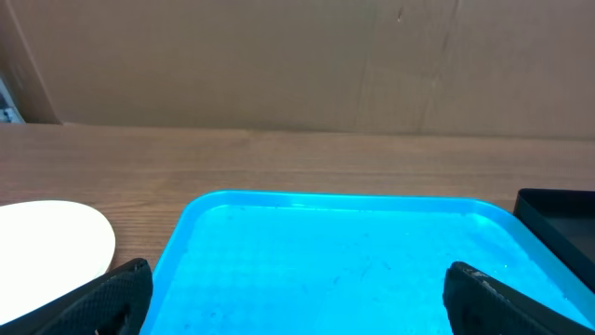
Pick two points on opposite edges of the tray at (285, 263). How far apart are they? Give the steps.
Actual size ≈ 40.5 cm
Opposite edges: (159, 262), (561, 262)
Apparent size = 561 − 159 = 402 px
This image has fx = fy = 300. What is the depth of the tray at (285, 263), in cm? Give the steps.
Distance = focal length × actual size / apparent size = 300 × 40.5 / 402 = 30.2 cm
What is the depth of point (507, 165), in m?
0.54
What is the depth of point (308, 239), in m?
0.34
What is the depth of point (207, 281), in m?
0.28
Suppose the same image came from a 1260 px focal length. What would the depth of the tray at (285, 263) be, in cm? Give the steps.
Distance = focal length × actual size / apparent size = 1260 × 40.5 / 402 = 126.9 cm
